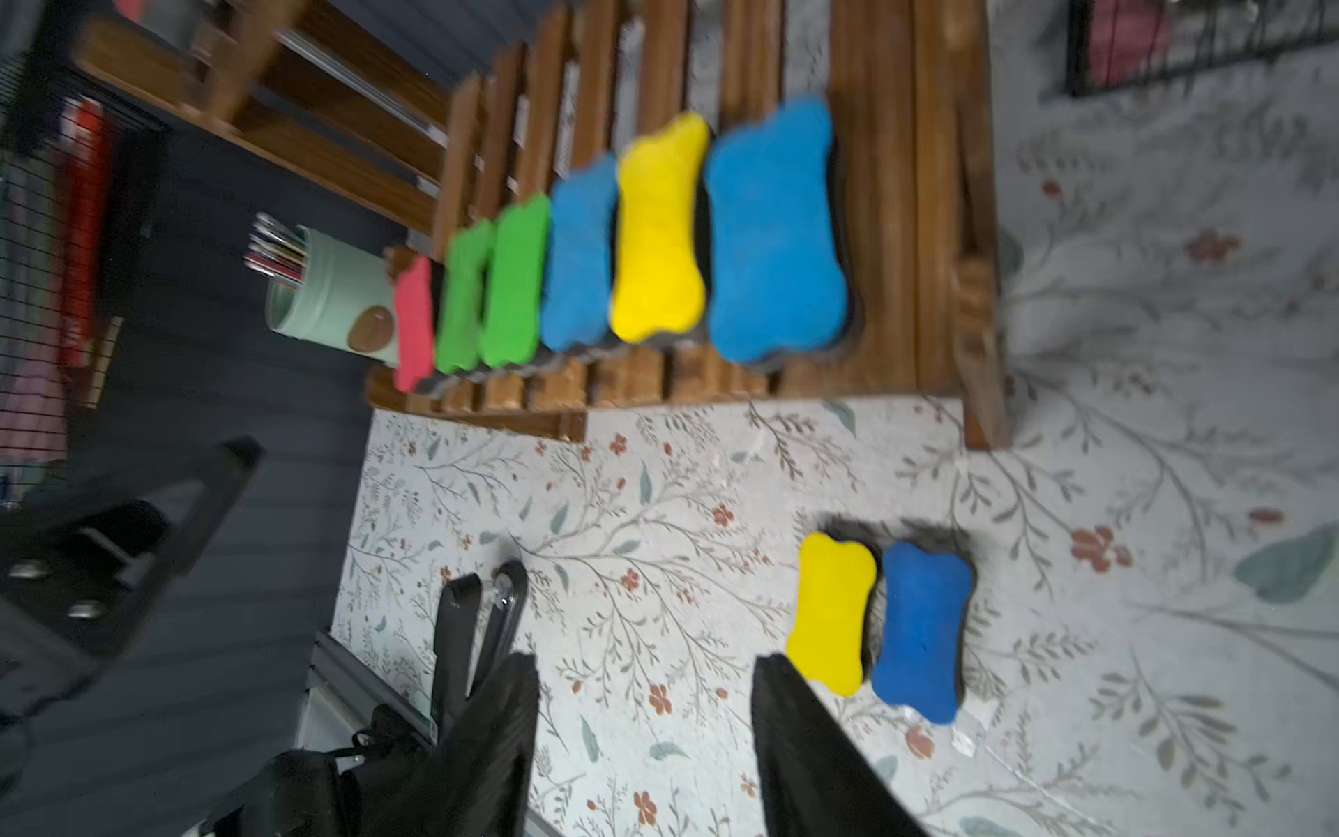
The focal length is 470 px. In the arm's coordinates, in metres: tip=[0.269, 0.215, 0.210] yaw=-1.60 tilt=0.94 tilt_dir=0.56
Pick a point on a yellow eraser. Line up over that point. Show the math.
Yellow eraser: at (825, 637)
Going straight down, the gripper lands at: (872, 603)
Gap right in the image ~ -0.024 m
Gap up in the image ~ -0.017 m
Image right, in the arm's axes = (cos(yaw), sin(yaw)) = (cos(-1.60), sin(-1.60)) = (-0.029, -1.000)
Image up, in the arm's axes = (-sin(yaw), cos(yaw)) = (1.000, -0.029)
Move = gap right * image right + gap up * image up = -0.024 * (-0.029, -1.000) + (-0.017) * (1.000, -0.029) = (-0.016, 0.024) m
Target = tip + move = (0.269, 0.215) + (-0.016, 0.024) = (0.253, 0.239) m
Distance to move = sqrt((-0.016)**2 + 0.024**2) = 0.029 m
Lined up already (within 0.02 m)? 0.029 >= 0.02, so no
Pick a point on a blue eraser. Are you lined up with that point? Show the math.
Blue eraser: at (932, 582)
Going straight down, the gripper lands at: (872, 603)
Gap right in the image ~ 0.029 m
Gap up in the image ~ 0.011 m
Image right, in the arm's axes = (cos(yaw), sin(yaw)) = (cos(-1.60), sin(-1.60)) = (-0.029, -1.000)
Image up, in the arm's axes = (-sin(yaw), cos(yaw)) = (1.000, -0.029)
Move = gap right * image right + gap up * image up = 0.029 * (-0.029, -1.000) + 0.011 * (1.000, -0.029) = (0.010, -0.029) m
Target = tip + move = (0.269, 0.215) + (0.010, -0.029) = (0.279, 0.186) m
Distance to move = sqrt(0.010**2 + (-0.029)**2) = 0.031 m
Lined up (within 0.02 m)? 0.031 >= 0.02, so no
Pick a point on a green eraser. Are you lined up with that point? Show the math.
Green eraser: at (509, 341)
Going straight down, the gripper lands at: (872, 603)
Gap right in the image ~ -0.099 m
Gap up in the image ~ 0.104 m
Image right, in the arm's axes = (cos(yaw), sin(yaw)) = (cos(-1.60), sin(-1.60)) = (-0.029, -1.000)
Image up, in the arm's axes = (-sin(yaw), cos(yaw)) = (1.000, -0.029)
Move = gap right * image right + gap up * image up = -0.099 * (-0.029, -1.000) + 0.104 * (1.000, -0.029) = (0.107, 0.096) m
Target = tip + move = (0.269, 0.215) + (0.107, 0.096) = (0.376, 0.311) m
Distance to move = sqrt(0.107**2 + 0.096**2) = 0.144 m
Lined up (within 0.02 m)? 0.144 >= 0.02, so no
